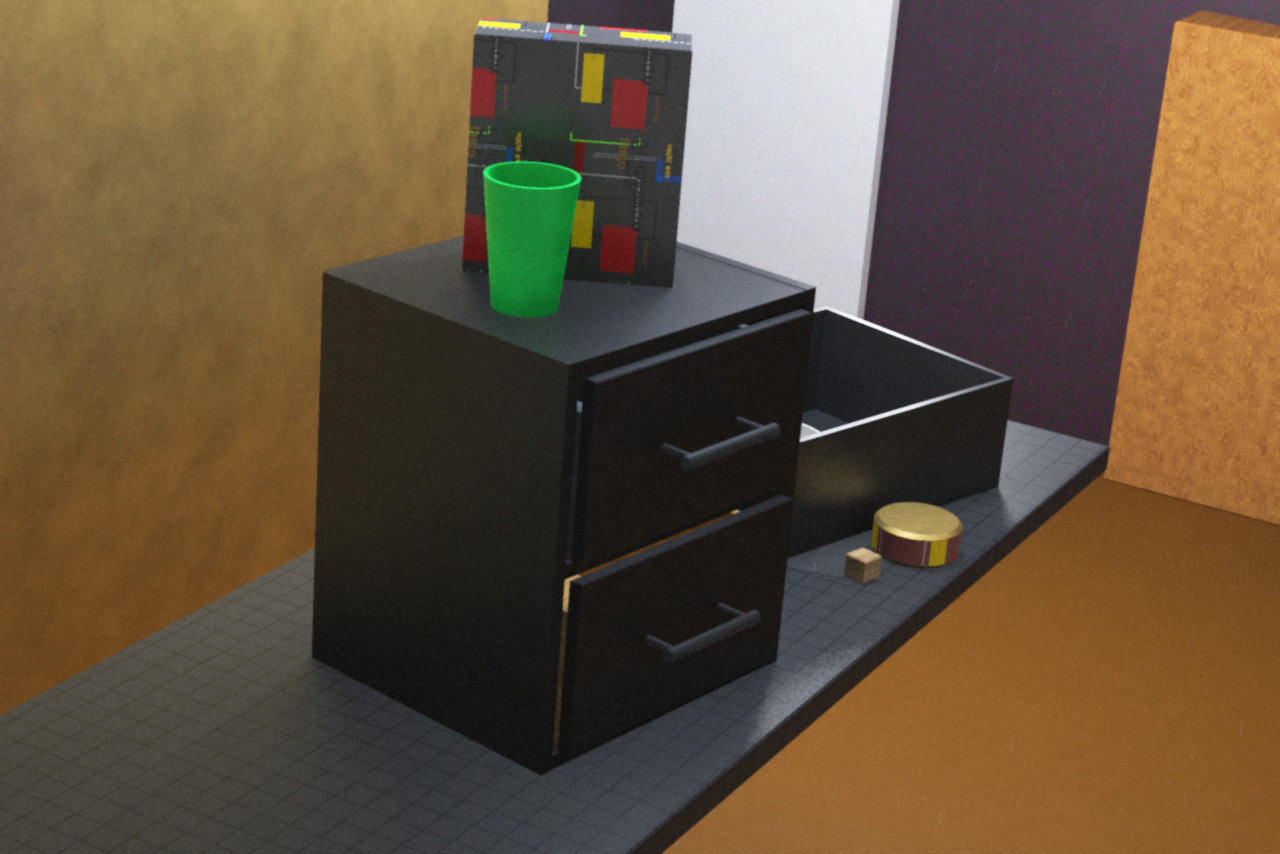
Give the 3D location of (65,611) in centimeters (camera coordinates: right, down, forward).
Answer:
(-55.7, 17.9, 239.2)

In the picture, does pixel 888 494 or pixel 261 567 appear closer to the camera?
pixel 888 494

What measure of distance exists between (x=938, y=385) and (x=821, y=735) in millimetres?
1223

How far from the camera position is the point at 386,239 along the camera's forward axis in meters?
2.722

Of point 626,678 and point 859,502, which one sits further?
point 859,502

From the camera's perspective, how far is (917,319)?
506.1 centimetres

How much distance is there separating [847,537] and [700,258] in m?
0.442

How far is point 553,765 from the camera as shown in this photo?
1.938 metres

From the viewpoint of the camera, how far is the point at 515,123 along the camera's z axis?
1.942 metres

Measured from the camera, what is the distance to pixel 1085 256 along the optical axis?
4.792 meters

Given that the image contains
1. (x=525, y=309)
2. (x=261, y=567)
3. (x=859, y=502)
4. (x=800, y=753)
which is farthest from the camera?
(x=800, y=753)

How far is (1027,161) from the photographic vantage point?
4.816 m

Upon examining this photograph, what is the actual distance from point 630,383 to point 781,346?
0.186 meters

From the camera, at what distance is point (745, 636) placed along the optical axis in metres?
2.072

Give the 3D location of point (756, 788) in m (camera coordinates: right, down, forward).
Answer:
(0.167, 0.517, 3.529)

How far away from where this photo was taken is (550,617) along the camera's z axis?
187.8 centimetres

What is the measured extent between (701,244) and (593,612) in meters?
3.069
